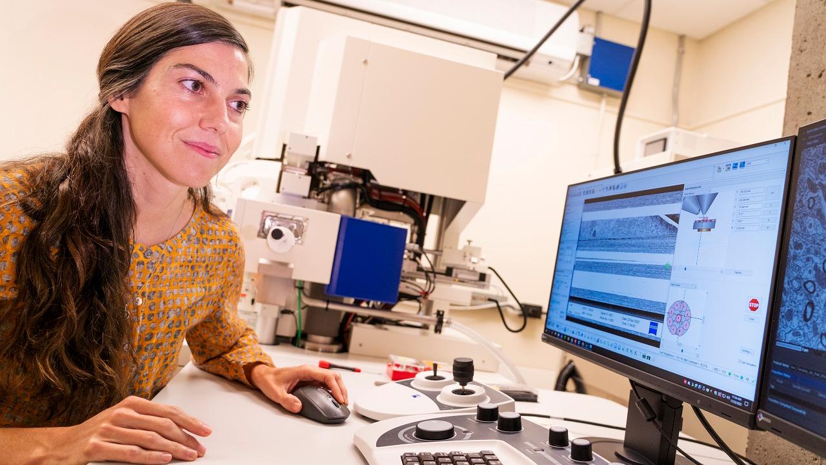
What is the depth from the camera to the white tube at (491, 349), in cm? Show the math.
Opposite edges: (448, 320), (527, 384)
Physical size across the line of sight ≈ 31.1 cm
Size in the image = √((527 − 448)² + (384 − 320)²) = 102 px
Focal length ≈ 520 px
Distance from the camera = focal length × physical size ÷ size in the image = 520 × 31.1 ÷ 102 = 158.5 cm
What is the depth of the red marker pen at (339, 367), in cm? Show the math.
Opposite edges: (318, 363), (360, 371)
Physical size across the line of sight ≈ 10.8 cm
Size in the image = √((360 − 318)² + (371 − 363)²) = 43 px
Distance from the camera = focal length × physical size ÷ size in the image = 520 × 10.8 ÷ 43 = 130.6 cm
